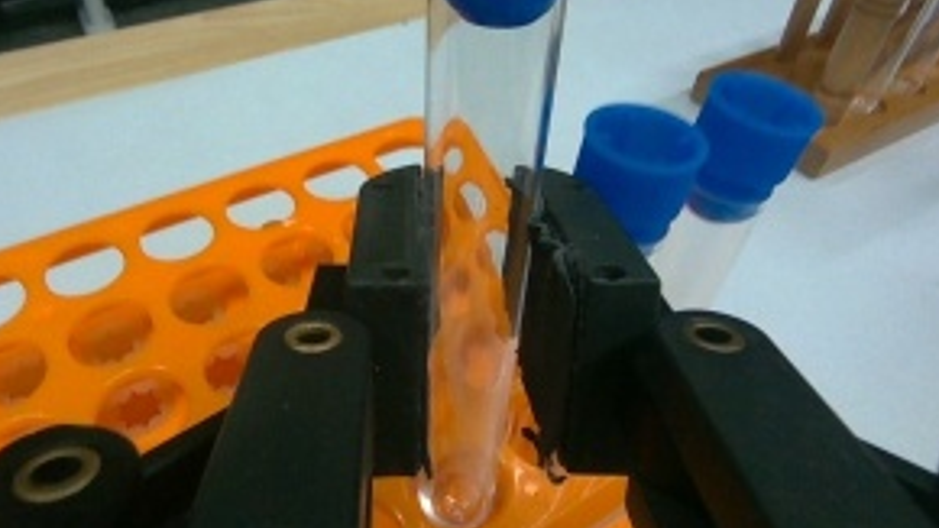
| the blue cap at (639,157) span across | 0.6 inches. |
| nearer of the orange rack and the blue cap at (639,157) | The blue cap. |
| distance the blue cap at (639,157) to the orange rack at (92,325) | 4.9 inches. |
